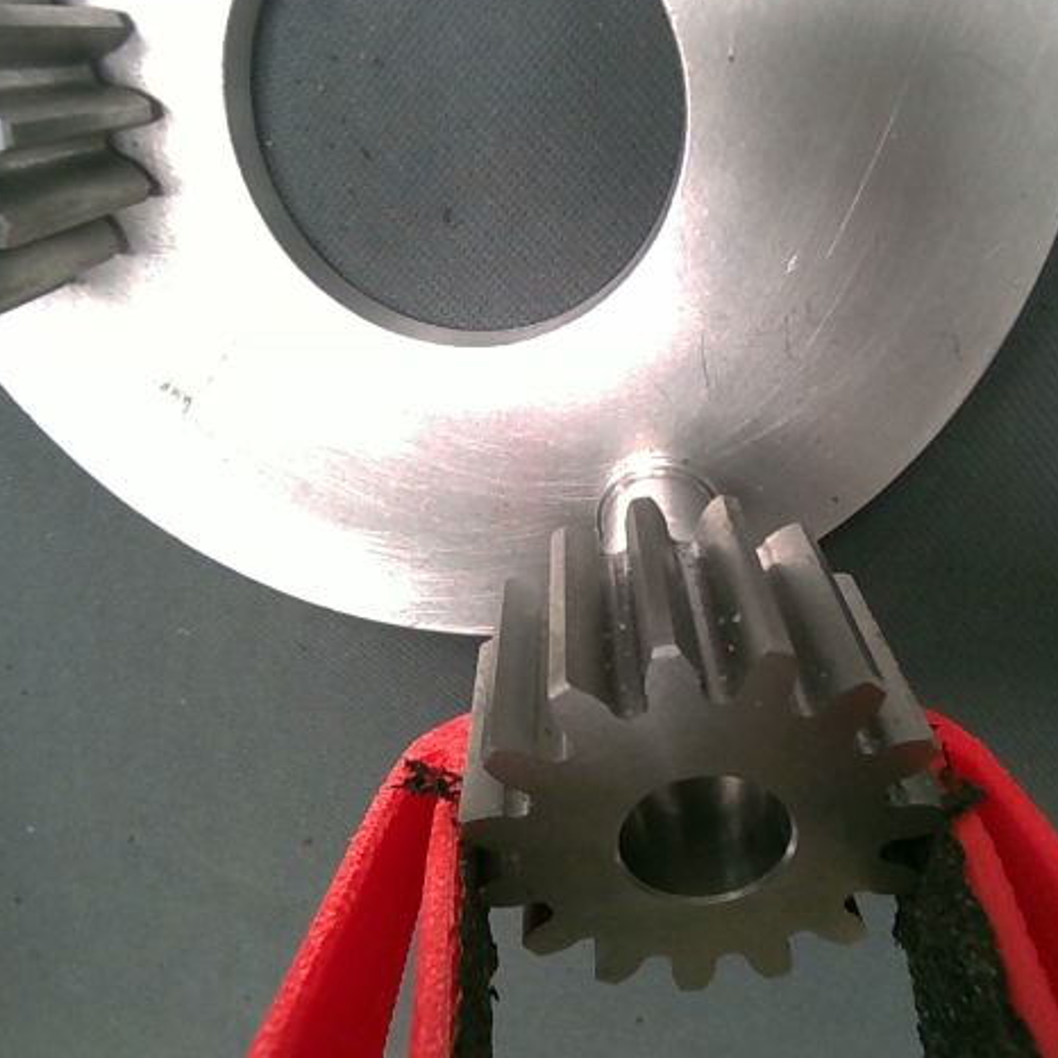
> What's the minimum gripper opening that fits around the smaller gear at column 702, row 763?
About 1.9 inches.
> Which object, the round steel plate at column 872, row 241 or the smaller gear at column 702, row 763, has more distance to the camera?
My answer is the round steel plate.
